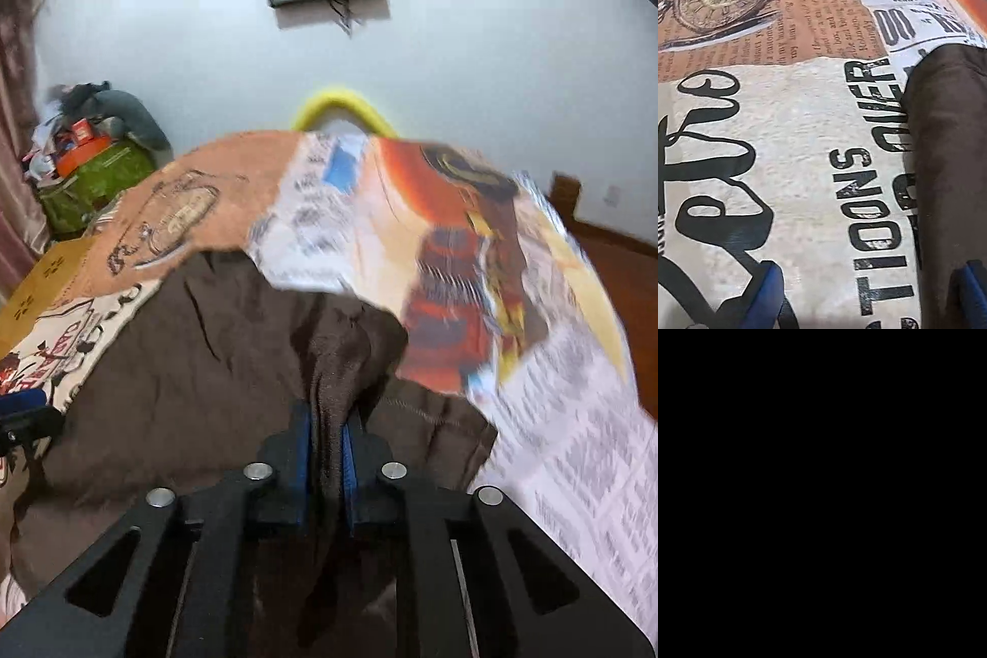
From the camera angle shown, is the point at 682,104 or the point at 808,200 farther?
the point at 682,104

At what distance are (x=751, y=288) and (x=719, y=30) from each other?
0.276 m

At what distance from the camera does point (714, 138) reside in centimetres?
20.2

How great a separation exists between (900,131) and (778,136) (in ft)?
0.243

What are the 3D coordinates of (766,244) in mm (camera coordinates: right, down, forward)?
(-25, 34, 137)

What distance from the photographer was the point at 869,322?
11.5cm

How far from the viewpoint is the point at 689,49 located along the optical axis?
0.288 metres

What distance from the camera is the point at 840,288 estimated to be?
12.1cm

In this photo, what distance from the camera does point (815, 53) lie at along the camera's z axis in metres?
0.275

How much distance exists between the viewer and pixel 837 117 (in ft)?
0.688

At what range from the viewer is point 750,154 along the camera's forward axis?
0.609 ft

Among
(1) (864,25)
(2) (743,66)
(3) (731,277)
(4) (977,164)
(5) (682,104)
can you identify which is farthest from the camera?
(1) (864,25)

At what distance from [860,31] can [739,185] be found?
203mm

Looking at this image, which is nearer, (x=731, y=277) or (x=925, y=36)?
(x=731, y=277)

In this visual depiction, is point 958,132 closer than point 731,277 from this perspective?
No

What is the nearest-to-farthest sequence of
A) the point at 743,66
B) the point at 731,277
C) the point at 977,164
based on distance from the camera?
the point at 731,277 → the point at 977,164 → the point at 743,66

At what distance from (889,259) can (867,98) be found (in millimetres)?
134

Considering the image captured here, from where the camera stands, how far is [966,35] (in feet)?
0.893

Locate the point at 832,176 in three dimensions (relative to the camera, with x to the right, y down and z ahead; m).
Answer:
(0.005, 0.006, 0.169)

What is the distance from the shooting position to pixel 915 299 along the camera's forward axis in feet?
0.390

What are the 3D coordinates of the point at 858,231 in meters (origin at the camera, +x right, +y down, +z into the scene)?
(0.015, 0.029, 0.141)

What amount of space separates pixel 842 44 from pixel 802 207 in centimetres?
18.7

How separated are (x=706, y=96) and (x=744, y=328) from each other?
0.195 m
